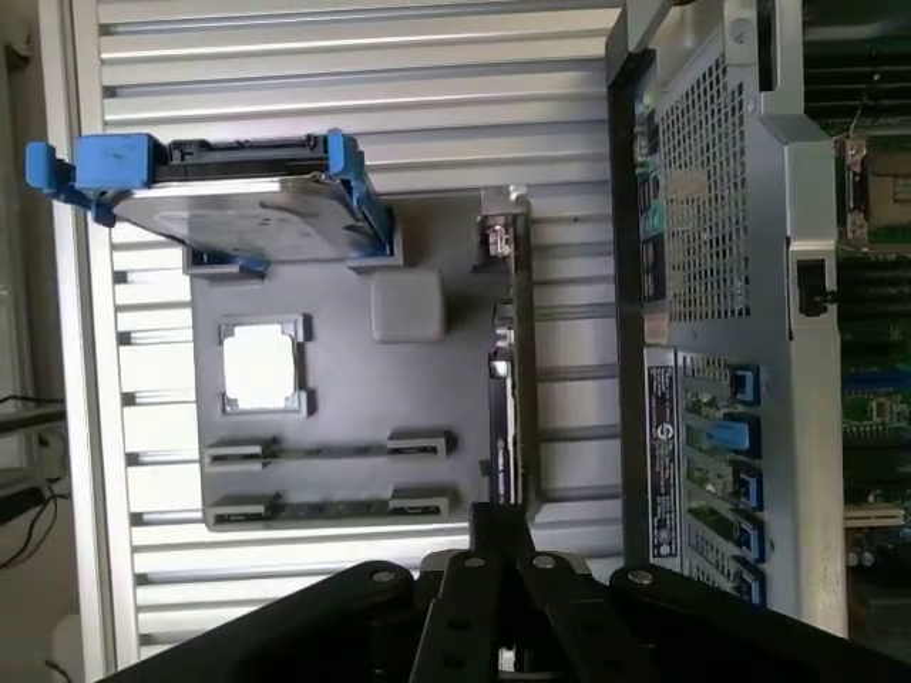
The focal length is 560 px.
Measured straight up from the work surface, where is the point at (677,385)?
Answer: ~2.0 centimetres
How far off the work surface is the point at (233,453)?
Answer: ~3.1 centimetres
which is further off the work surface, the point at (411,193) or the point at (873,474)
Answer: the point at (873,474)
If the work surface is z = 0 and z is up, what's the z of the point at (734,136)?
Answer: ~14.0 centimetres
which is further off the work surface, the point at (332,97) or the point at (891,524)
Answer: the point at (891,524)
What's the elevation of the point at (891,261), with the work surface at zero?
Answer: ~2.4 centimetres
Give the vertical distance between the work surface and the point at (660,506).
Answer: ~1.9 centimetres
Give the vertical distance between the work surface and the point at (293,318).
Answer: ~2.2 centimetres
